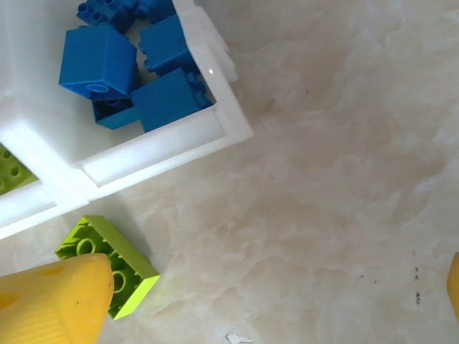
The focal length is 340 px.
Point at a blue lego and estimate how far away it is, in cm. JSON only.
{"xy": [99, 70], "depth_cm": 20.9}
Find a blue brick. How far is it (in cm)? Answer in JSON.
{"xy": [163, 44], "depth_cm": 23.4}
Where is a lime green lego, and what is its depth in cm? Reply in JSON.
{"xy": [93, 234], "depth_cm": 23.6}
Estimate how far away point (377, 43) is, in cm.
24.1
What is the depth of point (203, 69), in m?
0.185
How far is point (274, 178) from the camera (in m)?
0.233
